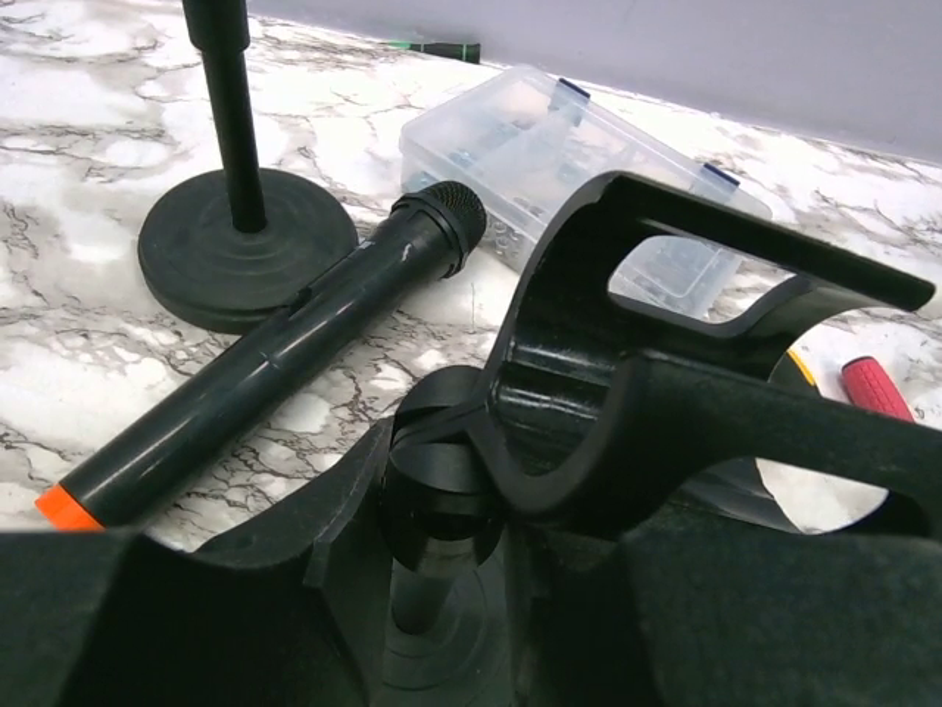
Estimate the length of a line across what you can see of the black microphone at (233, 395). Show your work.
Physical span ≈ 22.8 cm
Opposite edges: (83, 521), (474, 197)
Span in the image = √((474 − 83)² + (521 − 197)²) = 508 px
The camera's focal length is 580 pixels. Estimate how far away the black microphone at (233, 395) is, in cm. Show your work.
Distance = focal length × physical span ÷ span in the image = 580 × 22.8 ÷ 508 = 26.0 cm
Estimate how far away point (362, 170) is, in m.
0.374
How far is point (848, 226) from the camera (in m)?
0.446
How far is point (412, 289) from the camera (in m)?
0.295
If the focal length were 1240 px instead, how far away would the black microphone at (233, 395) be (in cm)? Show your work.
Distance = focal length × physical span ÷ span in the image = 1240 × 22.8 ÷ 508 = 55.7 cm
